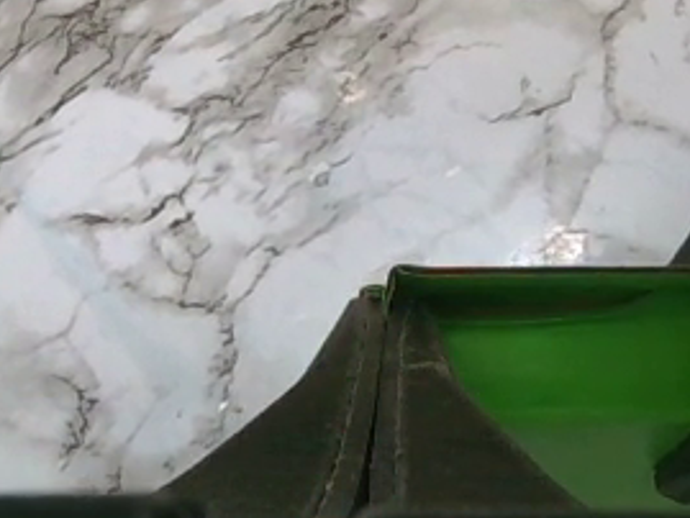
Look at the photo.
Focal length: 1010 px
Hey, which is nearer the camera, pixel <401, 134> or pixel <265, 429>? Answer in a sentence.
From the camera's viewpoint, the closer of pixel <401, 134> and pixel <265, 429> is pixel <265, 429>.
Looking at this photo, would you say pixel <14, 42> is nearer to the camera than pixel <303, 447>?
no
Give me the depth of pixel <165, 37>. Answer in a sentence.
The range from the camera to pixel <165, 37> is 279 mm.
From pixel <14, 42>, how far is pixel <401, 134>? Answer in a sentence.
The direct distance between pixel <14, 42> and pixel <401, 134> works out to 107 mm.
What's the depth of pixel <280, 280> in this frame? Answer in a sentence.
Along the camera's viewing axis, pixel <280, 280> is 248 mm out.
